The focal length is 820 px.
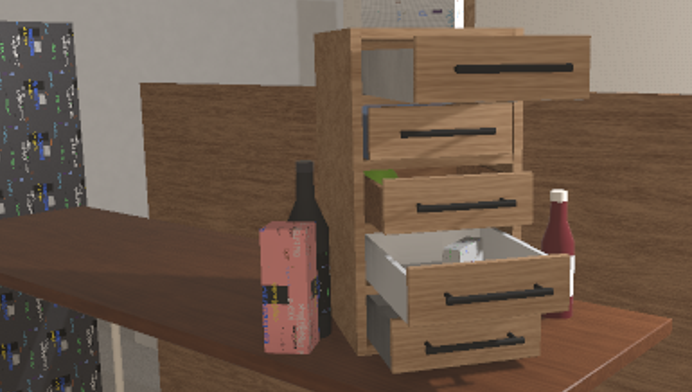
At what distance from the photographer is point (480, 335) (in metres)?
1.217

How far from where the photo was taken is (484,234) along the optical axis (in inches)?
55.93

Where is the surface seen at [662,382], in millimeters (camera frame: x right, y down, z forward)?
(689, 406, 1739)

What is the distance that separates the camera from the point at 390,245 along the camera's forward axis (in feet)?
4.621

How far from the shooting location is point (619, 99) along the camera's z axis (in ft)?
5.644

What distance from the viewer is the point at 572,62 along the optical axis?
3.406 feet

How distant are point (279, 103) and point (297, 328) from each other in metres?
1.212

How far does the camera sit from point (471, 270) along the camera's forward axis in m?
1.098

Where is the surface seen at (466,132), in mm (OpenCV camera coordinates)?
(185, -97, 1248)

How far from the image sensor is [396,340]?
118.9cm

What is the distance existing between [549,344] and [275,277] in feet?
1.518

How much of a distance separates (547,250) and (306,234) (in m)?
0.450

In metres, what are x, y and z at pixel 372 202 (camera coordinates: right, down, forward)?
(0.043, 0.010, 1.265)

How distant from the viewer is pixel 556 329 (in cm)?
141.0

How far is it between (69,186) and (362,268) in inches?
66.78

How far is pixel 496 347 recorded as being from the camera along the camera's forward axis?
122.6 cm
